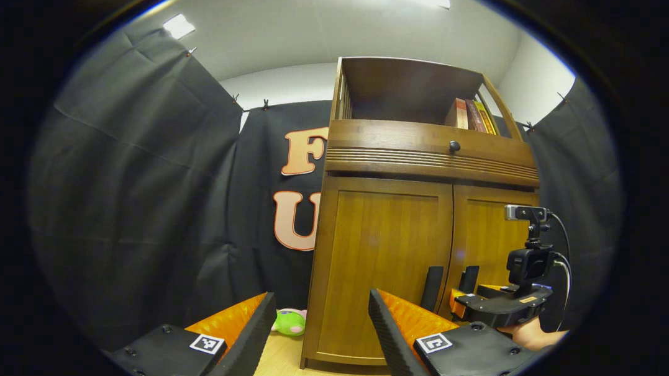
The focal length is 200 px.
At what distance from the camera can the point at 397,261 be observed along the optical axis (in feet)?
1.199

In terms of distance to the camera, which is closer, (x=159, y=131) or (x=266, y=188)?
(x=159, y=131)

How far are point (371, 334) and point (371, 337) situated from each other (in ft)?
0.044

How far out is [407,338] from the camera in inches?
2.73

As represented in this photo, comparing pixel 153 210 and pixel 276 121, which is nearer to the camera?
pixel 153 210

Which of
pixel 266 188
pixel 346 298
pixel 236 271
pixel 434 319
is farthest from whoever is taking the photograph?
pixel 266 188

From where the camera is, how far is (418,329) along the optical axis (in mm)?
76

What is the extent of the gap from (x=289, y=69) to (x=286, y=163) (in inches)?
60.19

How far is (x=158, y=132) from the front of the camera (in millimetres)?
520

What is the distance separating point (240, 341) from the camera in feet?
0.205

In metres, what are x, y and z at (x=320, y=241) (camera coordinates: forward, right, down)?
(0.394, -0.029, 0.125)

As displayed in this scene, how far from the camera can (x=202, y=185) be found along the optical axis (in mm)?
810

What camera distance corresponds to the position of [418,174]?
0.400 meters

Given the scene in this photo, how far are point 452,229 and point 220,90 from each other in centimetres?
136.5

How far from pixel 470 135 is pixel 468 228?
26.3 cm

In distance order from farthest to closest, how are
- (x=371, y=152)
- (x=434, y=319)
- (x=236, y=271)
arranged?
(x=236, y=271), (x=371, y=152), (x=434, y=319)

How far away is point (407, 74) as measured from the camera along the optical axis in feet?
2.233

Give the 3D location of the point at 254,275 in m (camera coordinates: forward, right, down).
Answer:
(0.930, -0.437, 0.541)

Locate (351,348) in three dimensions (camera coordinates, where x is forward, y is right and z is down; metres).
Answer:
(0.311, 0.050, 0.412)

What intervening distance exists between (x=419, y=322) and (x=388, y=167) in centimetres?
36.3

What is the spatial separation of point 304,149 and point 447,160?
0.786 metres

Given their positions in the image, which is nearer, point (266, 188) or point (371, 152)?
point (371, 152)

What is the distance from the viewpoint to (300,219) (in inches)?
36.76
